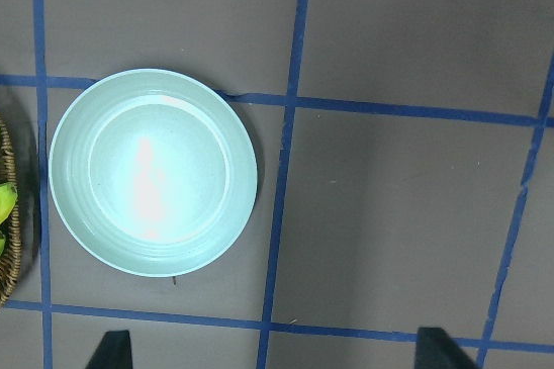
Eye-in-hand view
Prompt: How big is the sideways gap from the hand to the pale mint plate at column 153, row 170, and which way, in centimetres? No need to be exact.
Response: Left 10 centimetres

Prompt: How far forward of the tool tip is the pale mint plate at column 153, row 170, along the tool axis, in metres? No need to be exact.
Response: 0.31 metres

